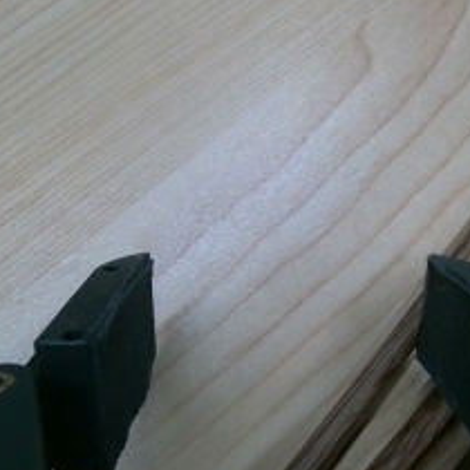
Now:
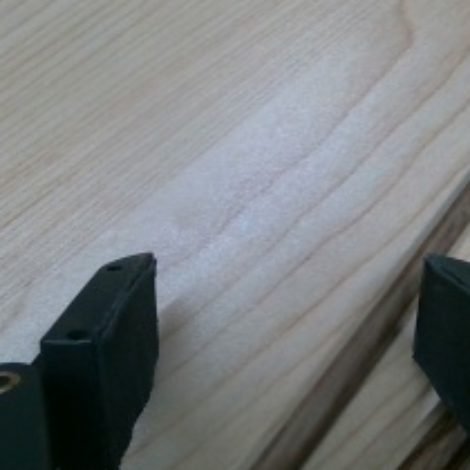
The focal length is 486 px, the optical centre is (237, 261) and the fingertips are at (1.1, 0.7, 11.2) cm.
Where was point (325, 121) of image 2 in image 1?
[285, 146]
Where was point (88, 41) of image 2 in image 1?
[54, 66]
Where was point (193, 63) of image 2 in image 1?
[157, 88]
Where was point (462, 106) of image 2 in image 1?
[418, 130]
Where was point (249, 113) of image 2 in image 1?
[210, 138]
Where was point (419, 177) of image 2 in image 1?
[375, 202]
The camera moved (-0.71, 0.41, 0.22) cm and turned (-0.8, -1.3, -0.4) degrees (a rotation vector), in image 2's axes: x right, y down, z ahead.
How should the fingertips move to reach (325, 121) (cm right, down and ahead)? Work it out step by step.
Same point in image 1: (285, 146)
Lens distortion: small
Corrected for the turn = (285, 146) rotated by (0.8, 1.3, 0.4) degrees = (297, 139)
Shift in x = 297 − 325 = -28 px
Pixels from centre = 297 − 237 = 60 px
Depth = (focal length × move right − pixels from centre × move ahead) / shift = (486 × (-0.71) − 60 × 0.22) / (-28) = (-345.06 − 13.2) / (-28) = -358.26 / (-28) = 12.8 cm
Right of the camera = (x − centre x) × depth / focal length = (325 − 237) × 12.8 / 486 = 2.3 cm
Down from the camera = (y − centre y) × depth / focal length = (121 − 261) × 12.8 / 486 = -3.7 cm
Offset = (right, down, depth) − fingertips = (2.3, -3.7, 12.8) − (1.1, 0.7, 11.2) = (1.2, -4.4, 1.6) cm
Is that point where the fingertips would close? no
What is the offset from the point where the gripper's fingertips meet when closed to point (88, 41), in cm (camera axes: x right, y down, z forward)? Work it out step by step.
Same point in image 1: (54, 66)
Lens distortion: small
Corrected for the turn = (54, 66) rotated by (0.8, 1.3, 0.4) degrees = (67, 58)
Shift in x = 67 − 88 = -21 px
Pixels from centre = 67 − 237 = -170 px
Depth = (focal length × move right − pixels from centre × move ahead) / shift = (486 × (-0.71) − (-170) × 0.22) / (-21) = (-345.06 − (-37.4)) / (-21) = -307.66 / (-21) = 14.7 cm
Right of the camera = (x − centre x) × depth / focal length = (88 − 237) × 14.7 / 486 = -4.5 cm
Down from the camera = (y − centre y) × depth / focal length = (41 − 261) × 14.7 / 486 = -6.7 cm
Offset = (right, down, depth) − fingertips = (-4.5, -6.7, 14.7) − (1.1, 0.7, 11.2) = (-5.6, -7.4, 3.5) cm
Is that point where the fingertips would close? no
